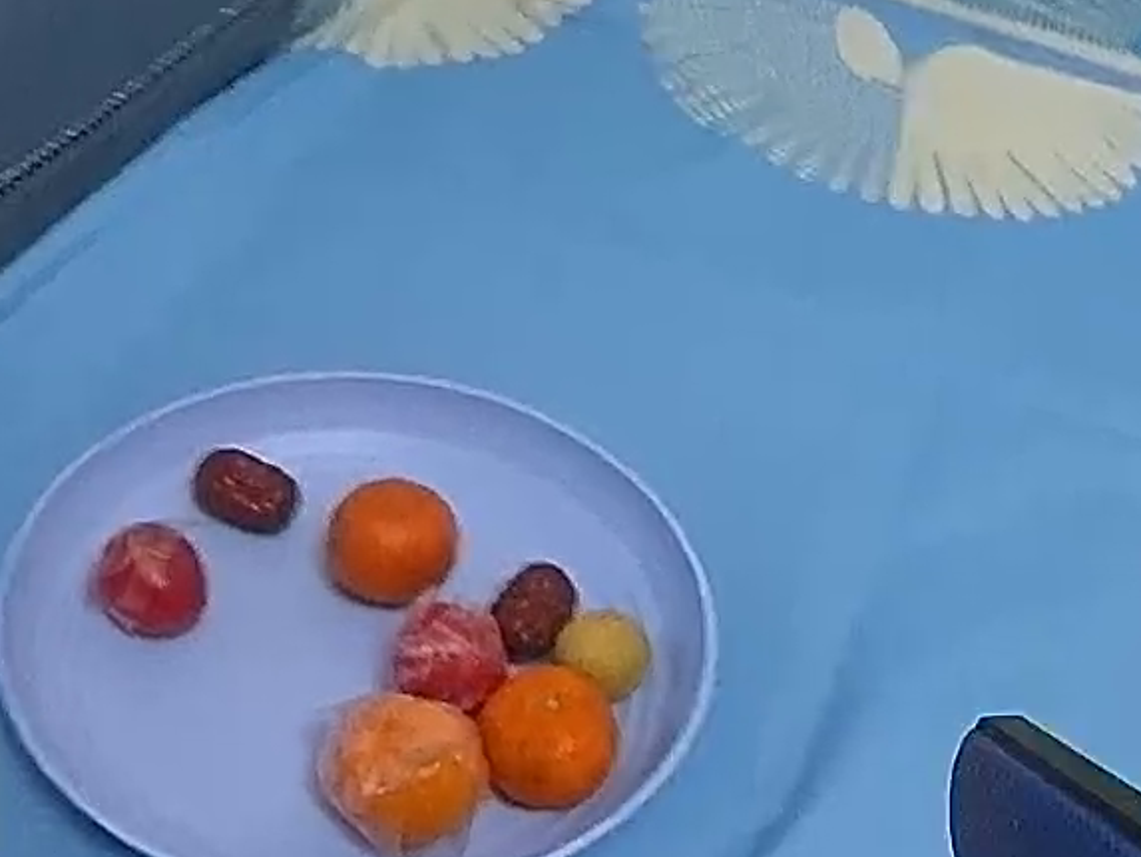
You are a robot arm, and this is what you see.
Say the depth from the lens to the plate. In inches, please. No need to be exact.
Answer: 15
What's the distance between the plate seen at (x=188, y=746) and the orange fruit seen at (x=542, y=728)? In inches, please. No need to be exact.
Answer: 4
